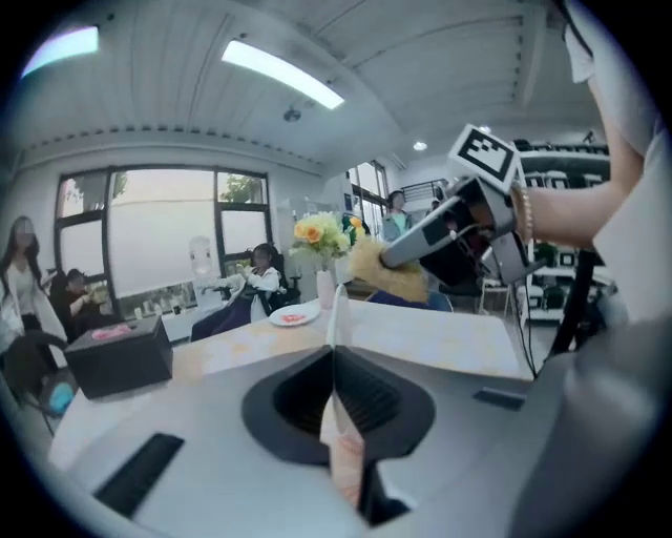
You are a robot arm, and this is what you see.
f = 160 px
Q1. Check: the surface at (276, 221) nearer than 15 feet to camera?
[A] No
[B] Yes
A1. [B]

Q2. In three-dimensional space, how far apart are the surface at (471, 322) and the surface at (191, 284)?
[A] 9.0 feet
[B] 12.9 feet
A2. [A]

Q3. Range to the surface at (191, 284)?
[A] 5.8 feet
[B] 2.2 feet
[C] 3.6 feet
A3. [A]

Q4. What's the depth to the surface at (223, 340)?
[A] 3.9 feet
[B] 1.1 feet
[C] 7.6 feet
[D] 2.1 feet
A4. [B]

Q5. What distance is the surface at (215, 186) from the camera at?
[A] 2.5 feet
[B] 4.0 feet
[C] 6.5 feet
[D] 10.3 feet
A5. [C]

